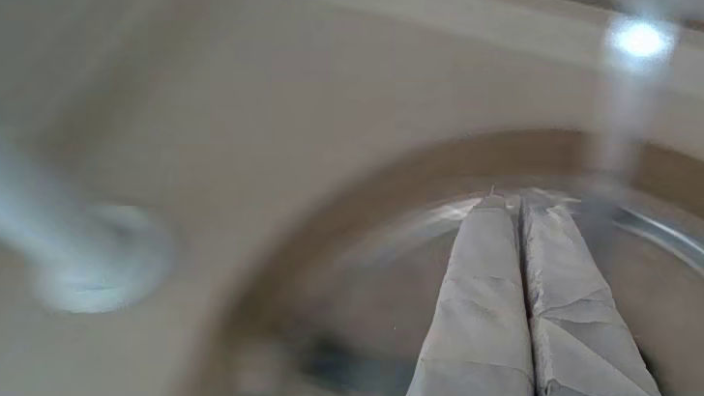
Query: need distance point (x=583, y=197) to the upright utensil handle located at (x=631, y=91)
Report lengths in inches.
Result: 3 inches
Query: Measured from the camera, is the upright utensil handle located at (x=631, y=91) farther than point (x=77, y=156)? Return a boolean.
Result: false
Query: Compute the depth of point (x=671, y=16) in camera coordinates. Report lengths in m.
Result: 0.32 metres
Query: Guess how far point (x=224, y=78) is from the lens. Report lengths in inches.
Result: 15 inches
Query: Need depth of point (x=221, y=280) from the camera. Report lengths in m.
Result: 0.31 metres
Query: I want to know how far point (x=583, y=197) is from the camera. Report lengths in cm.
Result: 29 centimetres
